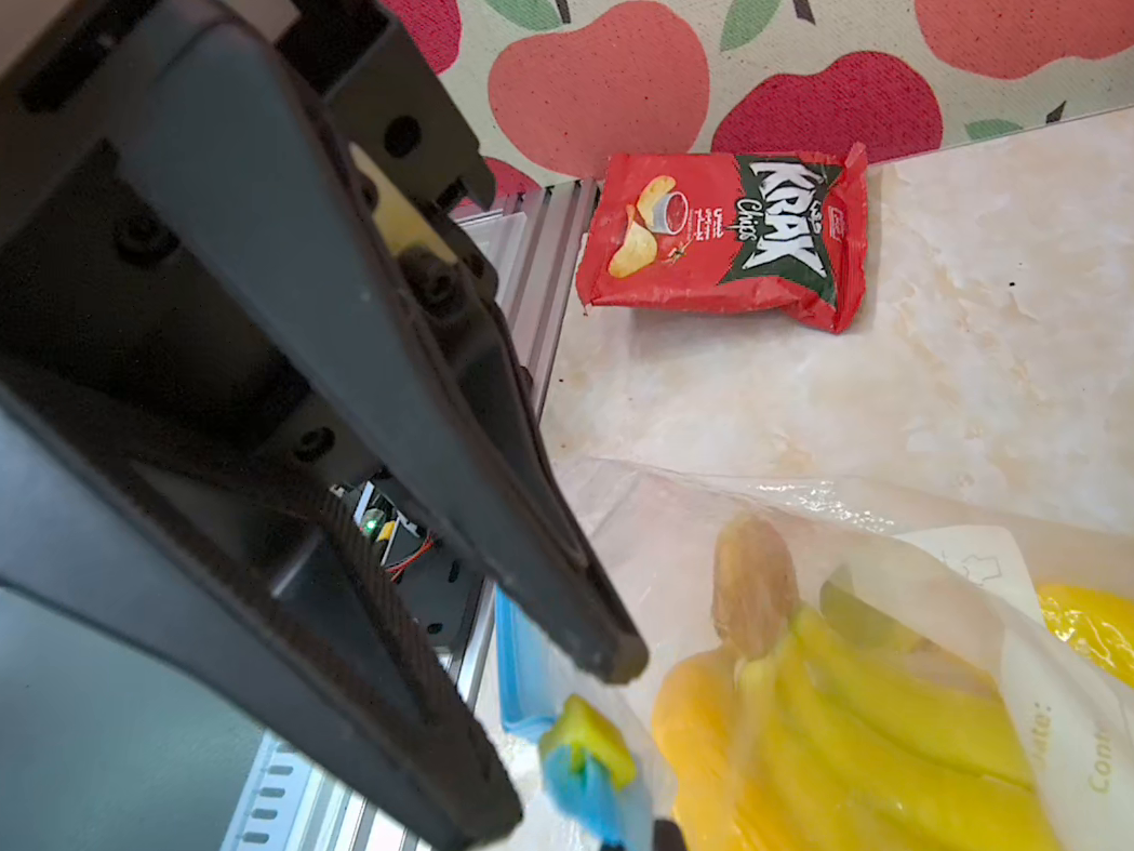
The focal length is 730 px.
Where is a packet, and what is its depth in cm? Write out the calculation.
Location: (722, 235)
Edge pixels: (589, 238), (868, 238)
Span in the image = 868 - 589 = 279 px
Real span ≈ 18.9 cm
Distance from the camera = focal length × real span / span in the image = 730 × 18.9 / 279 = 49.5 cm
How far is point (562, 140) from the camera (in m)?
0.632
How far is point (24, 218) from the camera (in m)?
0.075
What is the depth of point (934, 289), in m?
0.450
